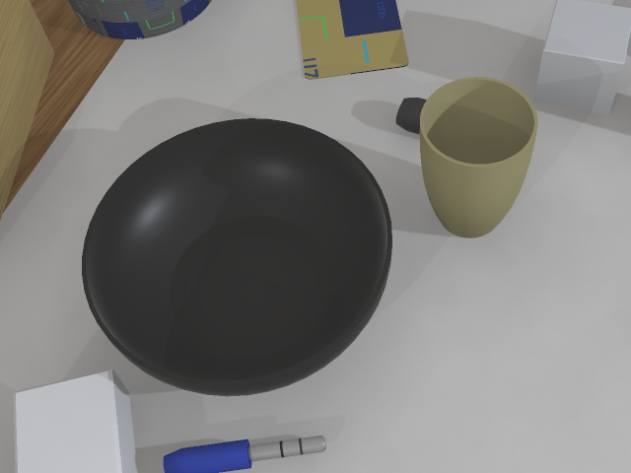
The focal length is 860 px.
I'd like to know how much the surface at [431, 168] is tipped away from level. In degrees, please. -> 88
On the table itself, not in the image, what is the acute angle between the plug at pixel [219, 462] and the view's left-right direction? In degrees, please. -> 6
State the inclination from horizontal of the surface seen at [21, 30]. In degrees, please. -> 90
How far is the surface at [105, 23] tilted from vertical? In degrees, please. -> 4
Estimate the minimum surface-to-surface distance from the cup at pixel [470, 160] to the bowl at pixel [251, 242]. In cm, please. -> 1.9
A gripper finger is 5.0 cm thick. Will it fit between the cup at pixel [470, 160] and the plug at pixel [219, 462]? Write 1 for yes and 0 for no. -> 1
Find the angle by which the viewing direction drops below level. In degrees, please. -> 57
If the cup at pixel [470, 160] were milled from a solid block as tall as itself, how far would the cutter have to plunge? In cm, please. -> 5.8
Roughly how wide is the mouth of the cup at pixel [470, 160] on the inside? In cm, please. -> 4.3
